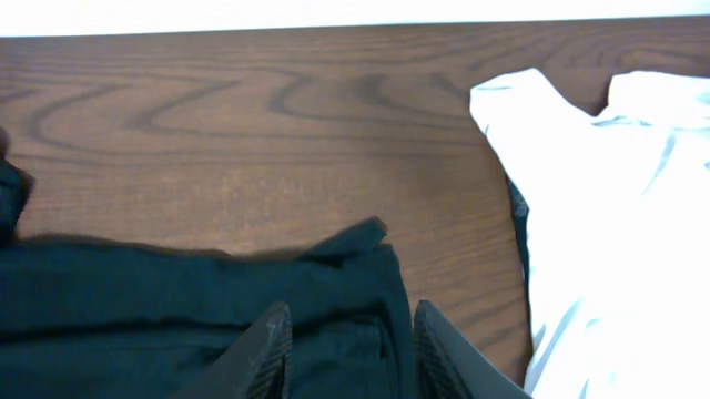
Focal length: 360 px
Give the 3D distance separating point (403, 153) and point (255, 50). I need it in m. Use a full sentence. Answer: A straight line from point (403, 153) to point (255, 50) would be 0.191 meters long.
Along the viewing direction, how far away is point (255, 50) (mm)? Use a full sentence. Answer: In camera coordinates, point (255, 50) has a depth of 379 millimeters.
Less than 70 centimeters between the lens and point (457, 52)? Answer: yes
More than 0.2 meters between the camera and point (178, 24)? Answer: yes
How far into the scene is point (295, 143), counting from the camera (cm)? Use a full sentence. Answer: Relative to the camera, point (295, 143) sits at a depth of 35.2 centimeters.
